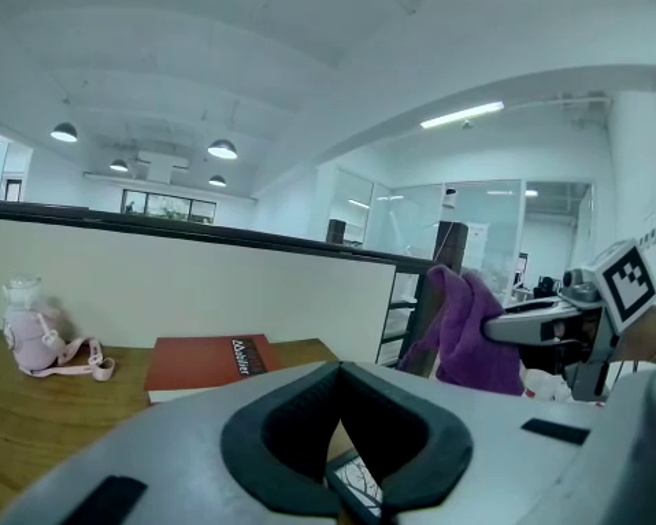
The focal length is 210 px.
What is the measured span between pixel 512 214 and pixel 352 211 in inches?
103.34

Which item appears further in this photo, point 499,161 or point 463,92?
point 499,161

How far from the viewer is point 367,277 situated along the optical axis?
66.9 cm

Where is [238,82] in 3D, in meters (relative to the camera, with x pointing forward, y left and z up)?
(2.545, 1.451, 2.883)

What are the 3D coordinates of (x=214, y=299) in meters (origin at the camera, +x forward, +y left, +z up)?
(0.433, 0.258, -0.084)

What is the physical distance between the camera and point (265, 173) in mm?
4708

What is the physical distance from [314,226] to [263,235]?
2887 millimetres

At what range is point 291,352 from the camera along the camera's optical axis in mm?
500

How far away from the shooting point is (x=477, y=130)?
2381 millimetres

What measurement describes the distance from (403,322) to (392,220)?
326.6 cm

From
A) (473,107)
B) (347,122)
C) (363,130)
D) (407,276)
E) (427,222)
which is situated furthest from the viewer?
(427,222)

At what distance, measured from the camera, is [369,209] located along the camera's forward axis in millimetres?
3893

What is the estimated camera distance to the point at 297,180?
381.7 cm

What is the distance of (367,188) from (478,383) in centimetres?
399.0

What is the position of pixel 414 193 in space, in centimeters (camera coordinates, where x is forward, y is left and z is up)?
(358.0, -161.4, 129.1)

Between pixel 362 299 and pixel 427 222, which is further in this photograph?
pixel 427 222

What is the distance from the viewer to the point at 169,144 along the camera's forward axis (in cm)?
418.0

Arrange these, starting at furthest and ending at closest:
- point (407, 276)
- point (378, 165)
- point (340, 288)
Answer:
1. point (378, 165)
2. point (407, 276)
3. point (340, 288)

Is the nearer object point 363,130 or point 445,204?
point 445,204

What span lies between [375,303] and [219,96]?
4251 millimetres

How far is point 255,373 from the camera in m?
0.347

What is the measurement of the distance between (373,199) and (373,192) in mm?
134

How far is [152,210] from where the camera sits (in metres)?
4.538
